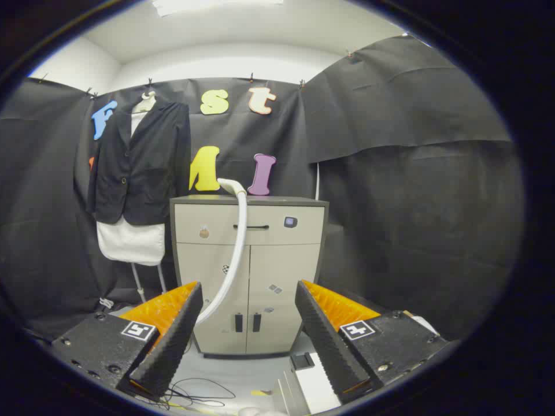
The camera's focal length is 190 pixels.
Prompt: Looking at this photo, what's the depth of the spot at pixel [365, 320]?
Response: About 7.6 cm from the camera.

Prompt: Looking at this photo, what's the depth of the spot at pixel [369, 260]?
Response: About 82.2 cm from the camera.

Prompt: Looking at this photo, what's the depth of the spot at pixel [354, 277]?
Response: About 90.2 cm from the camera.

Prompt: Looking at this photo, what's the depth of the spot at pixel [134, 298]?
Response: About 106.8 cm from the camera.

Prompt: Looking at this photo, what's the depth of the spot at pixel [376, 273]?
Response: About 76.4 cm from the camera.

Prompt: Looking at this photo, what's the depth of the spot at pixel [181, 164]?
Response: About 65.2 cm from the camera.

